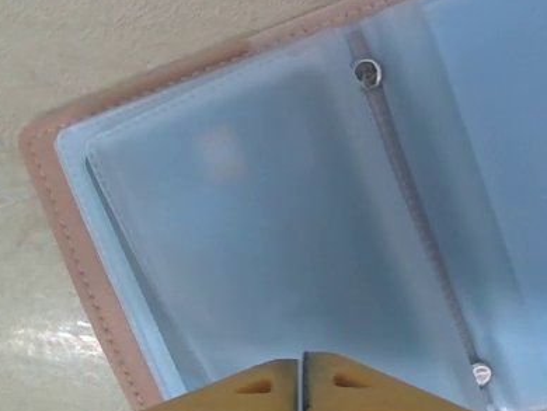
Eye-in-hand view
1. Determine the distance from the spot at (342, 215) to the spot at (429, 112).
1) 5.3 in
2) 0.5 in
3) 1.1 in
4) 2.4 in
3
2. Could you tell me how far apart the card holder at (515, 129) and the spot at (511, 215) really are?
0.7 in
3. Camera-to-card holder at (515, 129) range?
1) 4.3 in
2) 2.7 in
1
